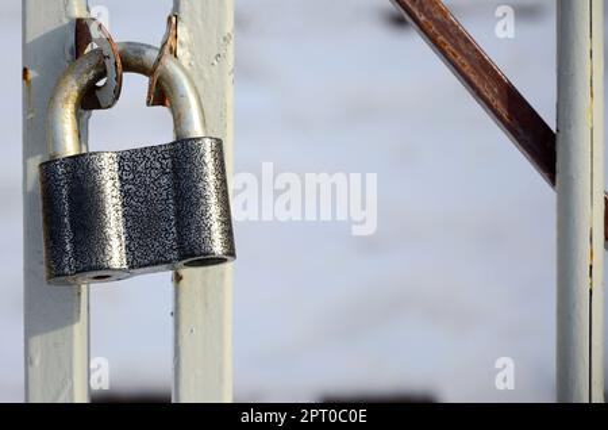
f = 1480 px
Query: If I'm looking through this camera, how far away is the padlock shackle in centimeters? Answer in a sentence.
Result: The estimated depth of the padlock shackle from the camera is 60.9cm.
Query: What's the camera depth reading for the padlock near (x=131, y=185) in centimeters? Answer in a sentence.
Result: Along the camera's viewing axis, the padlock near (x=131, y=185) is 58.6cm out.
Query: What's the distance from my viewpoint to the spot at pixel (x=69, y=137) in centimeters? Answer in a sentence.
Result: The spot at pixel (x=69, y=137) has a depth from the camera of 60.2cm.
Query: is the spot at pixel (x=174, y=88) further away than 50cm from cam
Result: Yes
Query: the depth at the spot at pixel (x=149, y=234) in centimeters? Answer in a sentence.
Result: In camera coordinates, the spot at pixel (x=149, y=234) has a depth of 58.5cm.
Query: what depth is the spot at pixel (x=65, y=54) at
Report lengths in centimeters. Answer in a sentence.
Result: The spot at pixel (x=65, y=54) lies at roughly 63.0cm from the camera.
